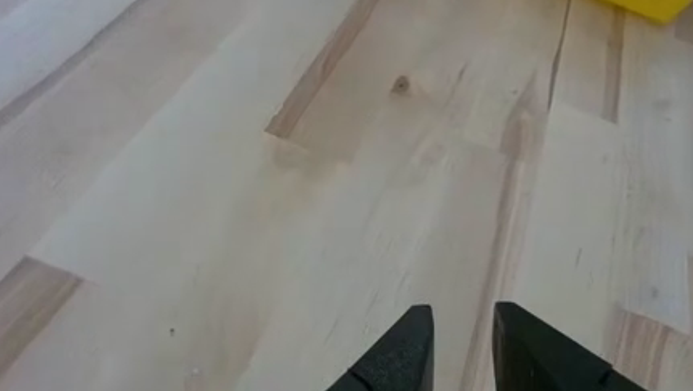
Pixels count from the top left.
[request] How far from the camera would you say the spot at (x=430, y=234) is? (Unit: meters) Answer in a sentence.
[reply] From the viewpoint of this photo, the spot at (x=430, y=234) is 0.228 meters away.
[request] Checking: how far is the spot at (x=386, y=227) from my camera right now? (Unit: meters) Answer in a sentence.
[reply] The depth of the spot at (x=386, y=227) is 0.227 meters.
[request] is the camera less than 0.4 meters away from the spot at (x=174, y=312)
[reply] yes
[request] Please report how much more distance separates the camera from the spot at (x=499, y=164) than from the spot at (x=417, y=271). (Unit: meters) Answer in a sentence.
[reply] The spot at (x=499, y=164) is more remote from the camera than the spot at (x=417, y=271) by 0.045 meters.
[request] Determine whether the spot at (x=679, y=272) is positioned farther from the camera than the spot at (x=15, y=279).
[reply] yes
